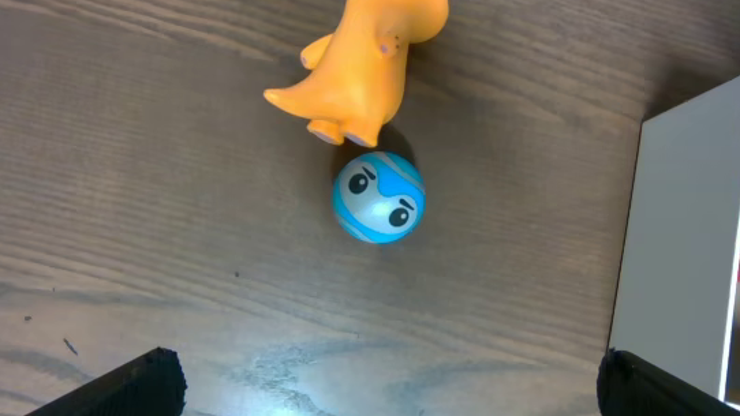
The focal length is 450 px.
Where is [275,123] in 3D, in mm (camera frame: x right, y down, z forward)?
(-68, -61, 322)

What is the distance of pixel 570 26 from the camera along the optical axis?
0.34 meters

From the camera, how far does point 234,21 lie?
1.083 feet

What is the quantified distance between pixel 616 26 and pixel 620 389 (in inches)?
13.53

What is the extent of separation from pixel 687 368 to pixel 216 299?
11.43 inches

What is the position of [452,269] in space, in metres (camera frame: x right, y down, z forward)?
(0.059, 0.044, 0.315)

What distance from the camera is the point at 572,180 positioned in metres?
0.33

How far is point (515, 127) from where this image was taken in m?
0.33

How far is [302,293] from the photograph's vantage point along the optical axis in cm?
30.8

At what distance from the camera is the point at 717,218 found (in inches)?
9.57

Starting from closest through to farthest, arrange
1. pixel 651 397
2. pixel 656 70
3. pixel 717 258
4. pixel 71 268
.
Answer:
pixel 651 397
pixel 717 258
pixel 71 268
pixel 656 70

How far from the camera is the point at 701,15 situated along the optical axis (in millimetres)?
350

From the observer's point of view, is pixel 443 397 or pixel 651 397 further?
pixel 443 397

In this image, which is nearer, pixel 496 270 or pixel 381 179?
pixel 381 179

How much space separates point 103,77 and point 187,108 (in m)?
0.06

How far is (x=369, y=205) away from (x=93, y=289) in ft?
0.65

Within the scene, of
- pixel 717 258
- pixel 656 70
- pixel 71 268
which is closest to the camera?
pixel 717 258

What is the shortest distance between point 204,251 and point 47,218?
0.11 metres

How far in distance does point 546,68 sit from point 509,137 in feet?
0.21

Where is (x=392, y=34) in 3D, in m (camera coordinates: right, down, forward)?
(0.014, -0.105, 0.271)

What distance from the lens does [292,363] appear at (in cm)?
30.2

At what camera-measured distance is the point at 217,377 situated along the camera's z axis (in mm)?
299

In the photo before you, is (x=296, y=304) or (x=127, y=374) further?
(x=296, y=304)
